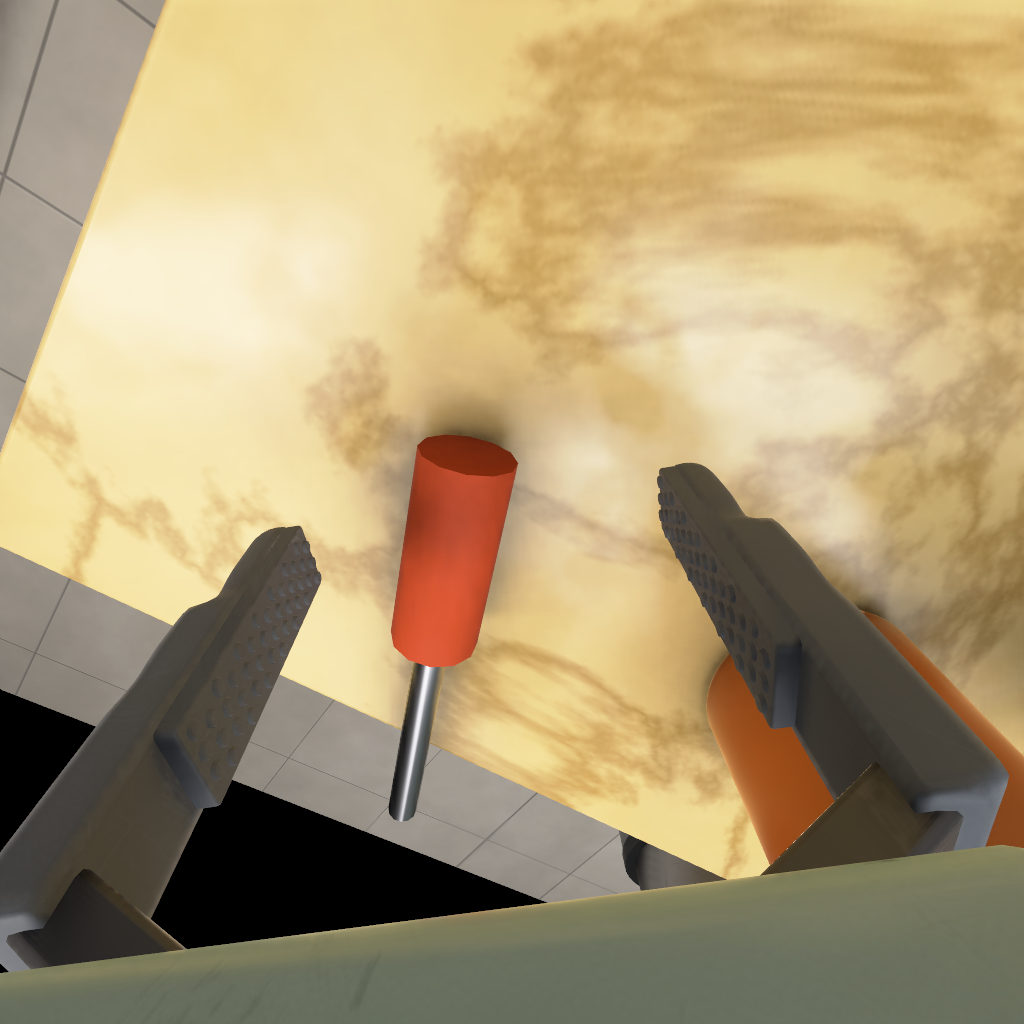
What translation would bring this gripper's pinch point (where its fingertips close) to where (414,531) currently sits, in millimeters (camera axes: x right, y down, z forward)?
(-19, 2, 15)

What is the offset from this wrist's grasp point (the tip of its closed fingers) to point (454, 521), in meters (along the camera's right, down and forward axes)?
(-0.008, -0.001, 0.008)

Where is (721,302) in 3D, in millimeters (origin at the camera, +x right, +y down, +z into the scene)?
(53, -53, 147)

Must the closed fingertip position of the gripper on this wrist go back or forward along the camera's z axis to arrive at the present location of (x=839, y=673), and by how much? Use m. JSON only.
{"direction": "back", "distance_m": 0.066}

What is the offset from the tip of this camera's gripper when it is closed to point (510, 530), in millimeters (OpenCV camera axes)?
(6, 2, 40)

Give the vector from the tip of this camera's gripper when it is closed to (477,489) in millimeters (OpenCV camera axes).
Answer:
(-2, -9, 5)

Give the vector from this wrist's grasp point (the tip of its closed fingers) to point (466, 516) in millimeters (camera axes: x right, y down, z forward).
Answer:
(-5, -2, 8)

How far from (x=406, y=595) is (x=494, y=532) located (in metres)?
0.031

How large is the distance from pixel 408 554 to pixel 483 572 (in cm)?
2.0

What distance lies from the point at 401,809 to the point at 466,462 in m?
0.134

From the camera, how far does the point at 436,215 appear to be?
13.5cm

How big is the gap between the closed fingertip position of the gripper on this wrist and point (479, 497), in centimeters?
1.0

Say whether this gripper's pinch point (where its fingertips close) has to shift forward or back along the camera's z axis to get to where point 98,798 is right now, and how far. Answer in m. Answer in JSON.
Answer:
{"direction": "back", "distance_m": 0.064}

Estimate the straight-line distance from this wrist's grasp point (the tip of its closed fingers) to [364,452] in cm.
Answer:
4.8

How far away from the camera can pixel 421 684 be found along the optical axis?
17.8 cm

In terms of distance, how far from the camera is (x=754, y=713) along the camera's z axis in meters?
0.174

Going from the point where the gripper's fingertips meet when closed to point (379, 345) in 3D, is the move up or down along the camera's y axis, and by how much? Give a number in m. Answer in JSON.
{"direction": "up", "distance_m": 0.045}

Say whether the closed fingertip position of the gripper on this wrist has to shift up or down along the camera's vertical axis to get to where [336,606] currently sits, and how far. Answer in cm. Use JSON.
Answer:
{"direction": "down", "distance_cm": 2.7}

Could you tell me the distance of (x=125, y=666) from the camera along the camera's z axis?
4.270 ft

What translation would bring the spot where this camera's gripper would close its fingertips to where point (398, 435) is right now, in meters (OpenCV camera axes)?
(-0.024, -0.024, 0.025)
